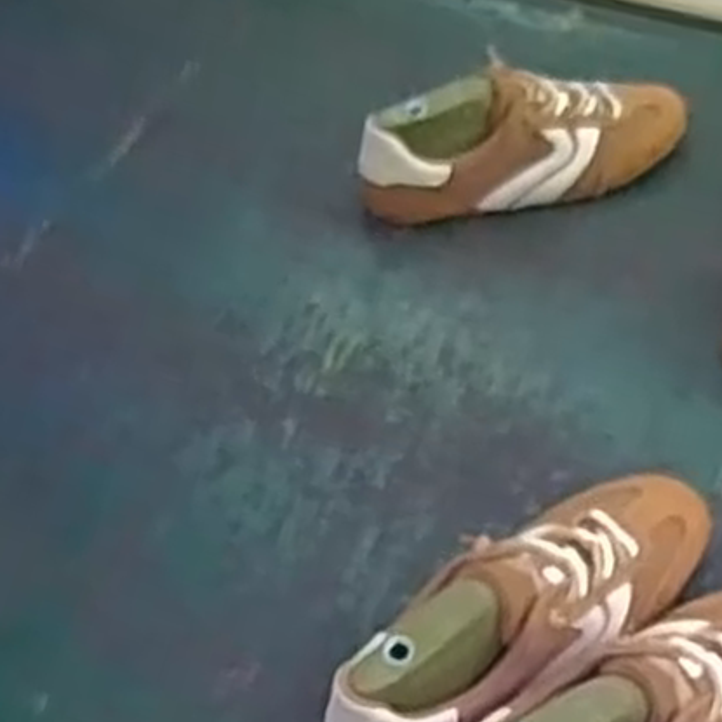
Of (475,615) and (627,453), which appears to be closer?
(475,615)

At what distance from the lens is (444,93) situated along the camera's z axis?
0.962 m

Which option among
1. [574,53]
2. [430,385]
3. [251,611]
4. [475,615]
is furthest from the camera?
[574,53]

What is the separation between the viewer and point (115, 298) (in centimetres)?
96.5

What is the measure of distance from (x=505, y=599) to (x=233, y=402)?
0.285 meters

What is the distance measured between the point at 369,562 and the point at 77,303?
0.326 m

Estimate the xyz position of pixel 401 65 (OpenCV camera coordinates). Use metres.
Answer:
(0.035, -0.257, 1.134)

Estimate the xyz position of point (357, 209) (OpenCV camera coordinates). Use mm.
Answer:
(-3, -117, 1008)

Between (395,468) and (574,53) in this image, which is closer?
(395,468)

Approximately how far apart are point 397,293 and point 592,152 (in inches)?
7.54

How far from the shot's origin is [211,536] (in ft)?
2.648

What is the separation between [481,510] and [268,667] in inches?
6.56

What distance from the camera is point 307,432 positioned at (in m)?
0.864

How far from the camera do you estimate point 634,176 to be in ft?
3.319

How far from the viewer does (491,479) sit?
0.831 meters

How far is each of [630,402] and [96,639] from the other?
37.5 cm

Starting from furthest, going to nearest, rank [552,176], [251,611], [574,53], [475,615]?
1. [574,53]
2. [552,176]
3. [251,611]
4. [475,615]

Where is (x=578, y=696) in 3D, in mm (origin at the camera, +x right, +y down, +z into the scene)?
(105, 162, 627)

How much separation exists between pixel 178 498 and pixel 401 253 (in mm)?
267

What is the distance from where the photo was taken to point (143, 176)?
1.046 meters

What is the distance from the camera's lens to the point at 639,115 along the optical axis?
1.009m

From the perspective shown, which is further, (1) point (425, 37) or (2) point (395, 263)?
(1) point (425, 37)

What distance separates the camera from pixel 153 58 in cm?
113.5
